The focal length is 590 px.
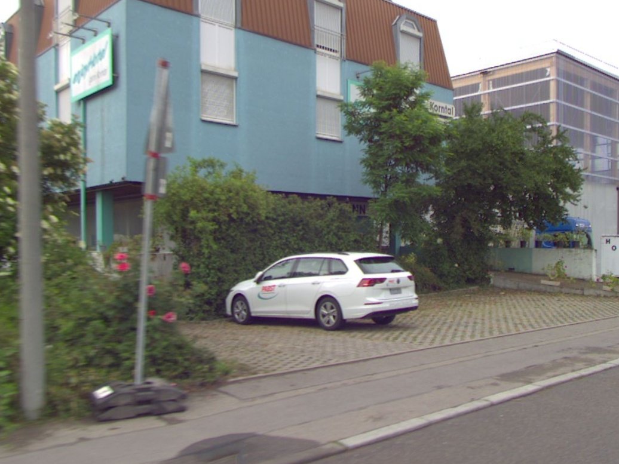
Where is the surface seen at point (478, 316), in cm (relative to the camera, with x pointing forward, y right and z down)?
(1291, 365, 175)

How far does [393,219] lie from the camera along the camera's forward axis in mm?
17777

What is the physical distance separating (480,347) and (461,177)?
445 inches

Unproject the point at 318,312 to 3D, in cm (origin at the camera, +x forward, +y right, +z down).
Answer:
(1132, 16, 148)

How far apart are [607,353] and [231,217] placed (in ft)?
28.4

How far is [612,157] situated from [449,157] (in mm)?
24354

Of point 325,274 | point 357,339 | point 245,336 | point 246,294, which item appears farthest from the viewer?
point 246,294

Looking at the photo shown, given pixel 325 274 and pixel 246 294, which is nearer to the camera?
pixel 325 274

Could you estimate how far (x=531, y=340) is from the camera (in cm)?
951

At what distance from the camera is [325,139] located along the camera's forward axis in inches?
829

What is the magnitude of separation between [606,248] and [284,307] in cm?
1466

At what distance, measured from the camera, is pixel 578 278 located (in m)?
21.4

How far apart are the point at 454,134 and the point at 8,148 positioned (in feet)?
46.6

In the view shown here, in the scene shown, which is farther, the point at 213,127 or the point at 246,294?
the point at 213,127

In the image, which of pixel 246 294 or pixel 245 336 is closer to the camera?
pixel 245 336

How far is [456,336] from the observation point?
9.68 metres

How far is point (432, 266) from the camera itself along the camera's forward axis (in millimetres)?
20851

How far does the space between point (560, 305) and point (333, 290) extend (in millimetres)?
7216

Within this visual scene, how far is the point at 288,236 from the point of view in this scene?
15462 millimetres

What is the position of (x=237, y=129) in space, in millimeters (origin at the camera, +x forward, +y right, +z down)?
(18423, -2233, -3073)

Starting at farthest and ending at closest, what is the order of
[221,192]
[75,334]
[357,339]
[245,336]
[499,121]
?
[499,121], [221,192], [245,336], [357,339], [75,334]

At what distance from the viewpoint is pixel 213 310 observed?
13910 mm

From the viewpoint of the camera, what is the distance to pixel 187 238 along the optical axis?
14.4 m
